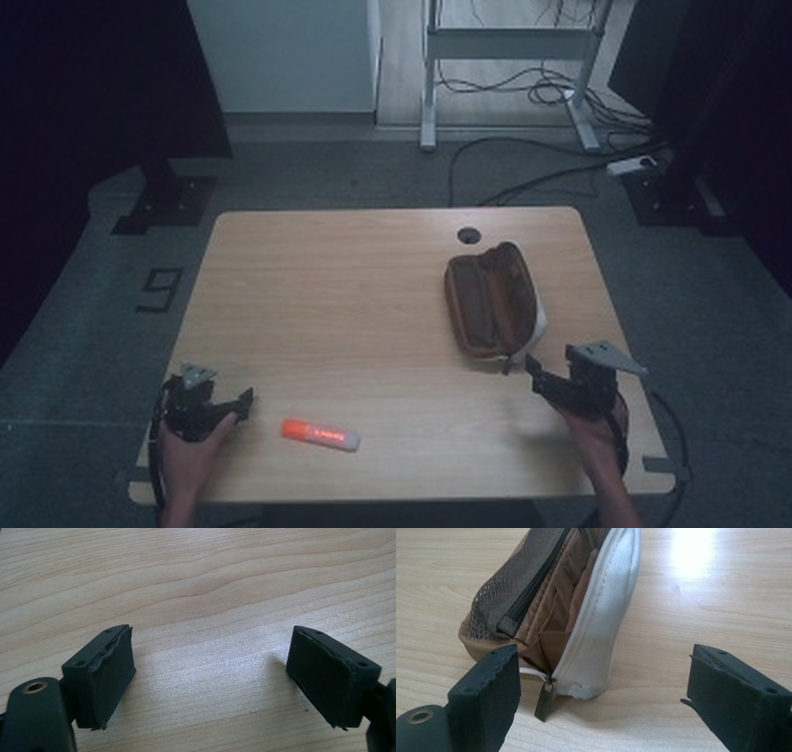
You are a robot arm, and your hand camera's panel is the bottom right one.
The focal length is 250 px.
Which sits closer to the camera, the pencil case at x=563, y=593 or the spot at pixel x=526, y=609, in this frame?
the spot at pixel x=526, y=609

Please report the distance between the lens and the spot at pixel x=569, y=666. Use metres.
0.157 metres

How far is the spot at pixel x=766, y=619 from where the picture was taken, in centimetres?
22.1 centimetres

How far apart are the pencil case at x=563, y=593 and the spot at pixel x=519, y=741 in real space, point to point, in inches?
4.5 inches

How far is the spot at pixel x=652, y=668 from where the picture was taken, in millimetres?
195 millimetres

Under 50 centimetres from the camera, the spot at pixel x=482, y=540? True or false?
true

